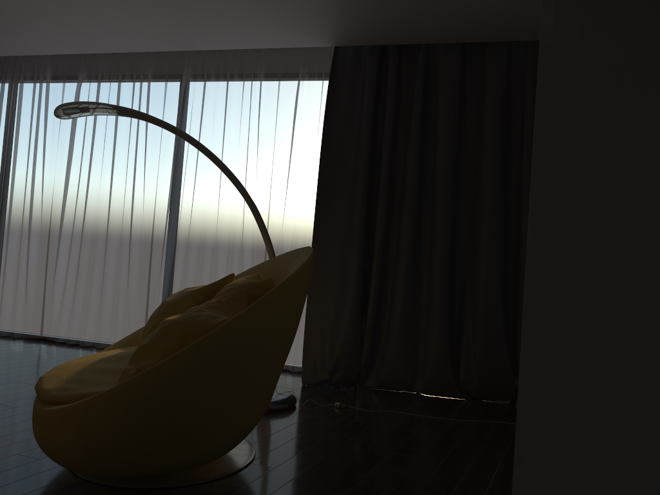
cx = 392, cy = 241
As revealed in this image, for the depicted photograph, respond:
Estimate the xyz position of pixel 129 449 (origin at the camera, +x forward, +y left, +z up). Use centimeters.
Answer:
(194, 90, -71)

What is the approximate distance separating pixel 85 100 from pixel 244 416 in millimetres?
4298

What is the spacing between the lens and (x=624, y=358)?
25.1 inches

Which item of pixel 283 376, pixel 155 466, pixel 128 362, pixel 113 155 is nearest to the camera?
pixel 155 466

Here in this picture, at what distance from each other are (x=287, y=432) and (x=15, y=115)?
4477 mm

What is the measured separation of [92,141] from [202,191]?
120cm

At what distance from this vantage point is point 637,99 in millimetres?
649

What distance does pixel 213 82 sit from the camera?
4.95m

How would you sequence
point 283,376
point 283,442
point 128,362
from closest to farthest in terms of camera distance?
point 128,362 < point 283,442 < point 283,376

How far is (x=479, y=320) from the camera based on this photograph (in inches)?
156

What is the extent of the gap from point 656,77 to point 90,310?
544cm

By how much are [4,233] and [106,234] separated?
112 centimetres

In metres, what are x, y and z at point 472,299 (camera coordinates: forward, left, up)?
(4.04, -0.57, -0.41)

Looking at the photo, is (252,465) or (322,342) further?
(322,342)

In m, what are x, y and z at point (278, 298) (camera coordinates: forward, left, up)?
(2.17, 0.44, -0.22)

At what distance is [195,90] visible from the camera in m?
4.96

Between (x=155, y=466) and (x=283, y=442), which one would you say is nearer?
(x=155, y=466)

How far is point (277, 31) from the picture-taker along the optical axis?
394cm

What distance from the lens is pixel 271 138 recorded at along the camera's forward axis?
15.7ft

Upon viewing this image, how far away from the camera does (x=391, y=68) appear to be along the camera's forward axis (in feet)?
13.6

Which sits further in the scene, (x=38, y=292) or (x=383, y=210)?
(x=38, y=292)

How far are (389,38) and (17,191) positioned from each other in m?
3.92

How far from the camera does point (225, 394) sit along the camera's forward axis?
2.06 meters
